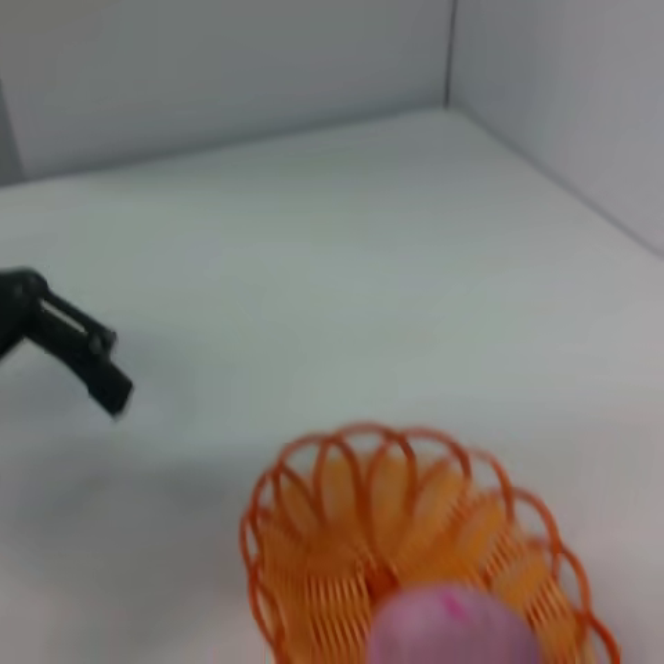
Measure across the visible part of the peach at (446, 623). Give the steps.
True span ≈ 5.2 cm
Endpoints: (372, 623), (526, 623)
Apparent span = 526 - 372 = 154 px
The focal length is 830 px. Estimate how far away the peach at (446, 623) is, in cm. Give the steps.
Depth = focal length × true span / apparent span = 830 × 5.2 / 154 = 28.0 cm
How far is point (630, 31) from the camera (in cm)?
54.1
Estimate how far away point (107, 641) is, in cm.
36.1
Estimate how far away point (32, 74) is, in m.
0.700
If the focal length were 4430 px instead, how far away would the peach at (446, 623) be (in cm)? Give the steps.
Depth = focal length × true span / apparent span = 4430 × 5.2 / 154 = 149.6 cm
